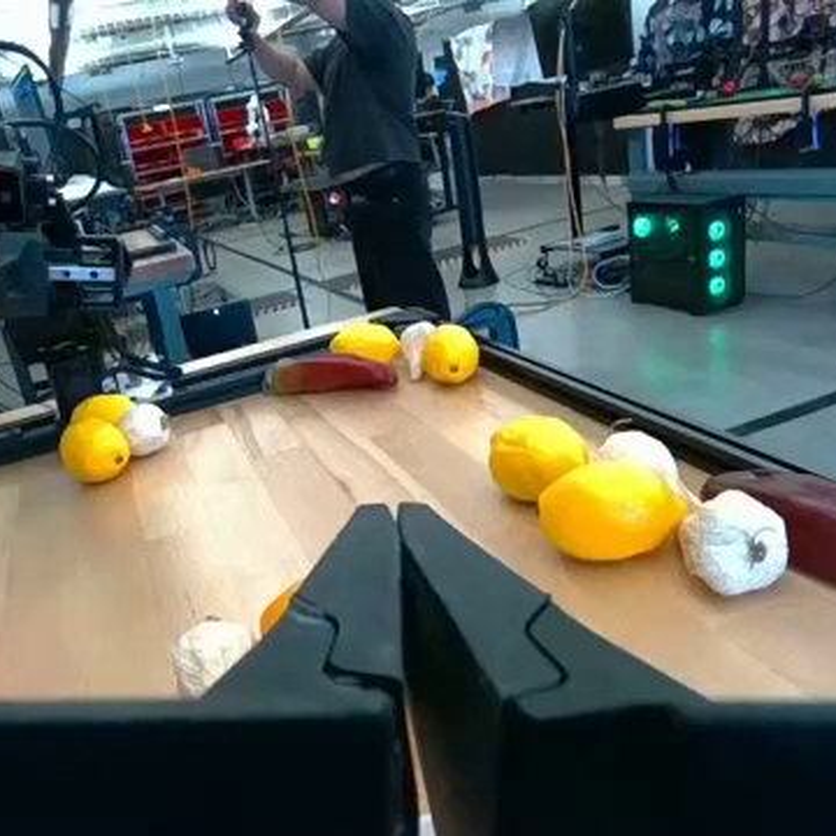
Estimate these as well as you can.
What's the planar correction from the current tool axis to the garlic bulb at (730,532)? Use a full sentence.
Move 6.9 inches right and 4.3 inches down.
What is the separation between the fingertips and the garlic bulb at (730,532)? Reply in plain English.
Distance from the fingertips to the garlic bulb at (730,532): 11.4 inches.
